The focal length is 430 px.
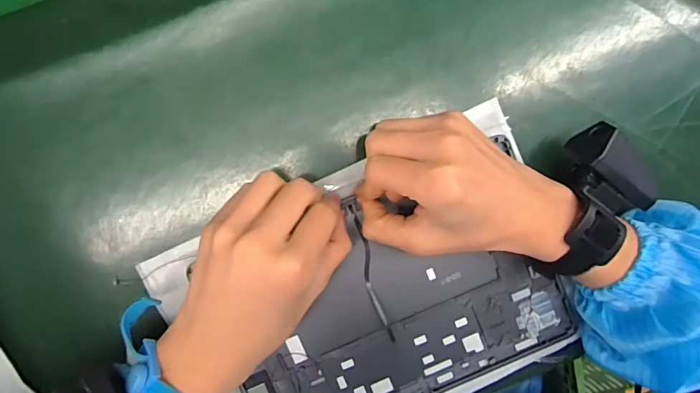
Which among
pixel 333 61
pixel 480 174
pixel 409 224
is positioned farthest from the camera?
pixel 333 61

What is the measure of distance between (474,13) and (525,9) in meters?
0.040

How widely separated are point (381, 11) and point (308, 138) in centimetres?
10.6

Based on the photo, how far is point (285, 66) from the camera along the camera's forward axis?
1.007ft

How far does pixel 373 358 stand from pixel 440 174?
0.551ft

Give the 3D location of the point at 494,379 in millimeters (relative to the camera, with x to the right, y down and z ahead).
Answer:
(116, 146, 342)

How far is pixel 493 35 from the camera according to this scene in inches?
12.54

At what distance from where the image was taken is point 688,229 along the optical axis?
0.291 meters

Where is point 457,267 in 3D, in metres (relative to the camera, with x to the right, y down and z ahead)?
(0.083, 0.055, 0.329)

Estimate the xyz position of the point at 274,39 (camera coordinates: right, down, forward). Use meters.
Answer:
(-0.054, -0.111, 0.304)

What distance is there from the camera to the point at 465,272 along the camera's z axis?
1.080 ft

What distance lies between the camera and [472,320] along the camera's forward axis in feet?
1.092

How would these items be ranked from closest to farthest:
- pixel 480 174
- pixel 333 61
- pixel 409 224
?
pixel 480 174
pixel 409 224
pixel 333 61

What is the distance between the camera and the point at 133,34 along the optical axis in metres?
0.293

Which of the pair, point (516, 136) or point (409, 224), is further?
point (516, 136)

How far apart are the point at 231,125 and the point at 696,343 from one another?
341 millimetres

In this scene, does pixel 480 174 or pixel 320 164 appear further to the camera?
pixel 320 164

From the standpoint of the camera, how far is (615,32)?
326 millimetres

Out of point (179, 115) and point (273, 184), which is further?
point (179, 115)

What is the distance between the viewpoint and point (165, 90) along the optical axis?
30.1 centimetres

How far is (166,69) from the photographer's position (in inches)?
11.75

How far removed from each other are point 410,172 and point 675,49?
25.0 cm

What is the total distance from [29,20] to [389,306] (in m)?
0.320
